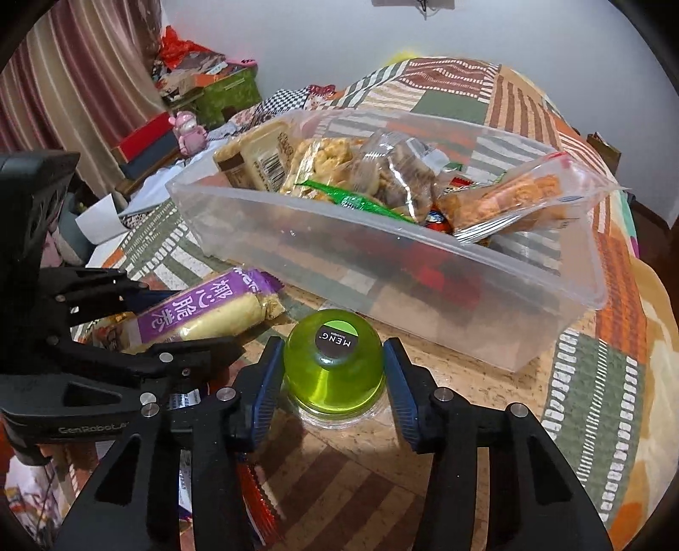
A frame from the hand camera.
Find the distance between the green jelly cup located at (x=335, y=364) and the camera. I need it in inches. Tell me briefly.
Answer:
3.6 in from the camera.
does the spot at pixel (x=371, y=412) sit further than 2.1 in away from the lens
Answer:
Yes.
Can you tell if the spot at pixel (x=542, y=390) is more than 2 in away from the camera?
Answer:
Yes.
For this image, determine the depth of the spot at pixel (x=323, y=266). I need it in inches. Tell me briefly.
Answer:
5.2 in or so.
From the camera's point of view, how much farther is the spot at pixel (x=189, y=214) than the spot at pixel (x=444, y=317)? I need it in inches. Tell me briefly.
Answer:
It's 2.5 in farther away.
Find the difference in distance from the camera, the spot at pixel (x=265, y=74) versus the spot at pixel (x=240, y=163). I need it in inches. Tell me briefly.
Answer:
The spot at pixel (x=265, y=74) sits 45.0 in further back.
